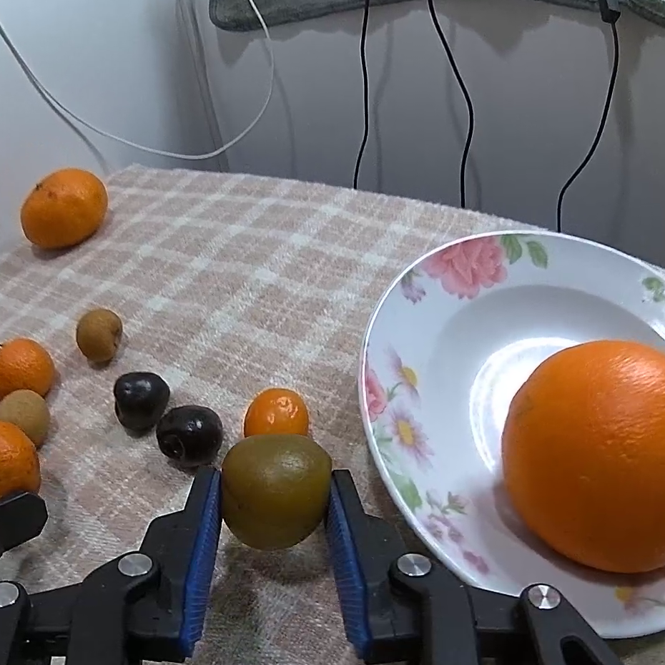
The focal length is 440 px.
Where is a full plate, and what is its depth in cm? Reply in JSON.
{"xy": [416, 318], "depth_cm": 16.1}
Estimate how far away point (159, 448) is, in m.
0.161
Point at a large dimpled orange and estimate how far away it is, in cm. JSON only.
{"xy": [616, 455], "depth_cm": 7.7}
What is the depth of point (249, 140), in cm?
50.8
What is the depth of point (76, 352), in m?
0.223
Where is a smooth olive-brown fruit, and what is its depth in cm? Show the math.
Pixel: (277, 490)
Opposite edges: (222, 492), (329, 492)
Span in pixels = 329 - 222 = 107 px
True span: about 2.8 cm
Distance from the camera = focal length * true span / span in pixels = 440 * 2.8 / 107 = 11.5 cm
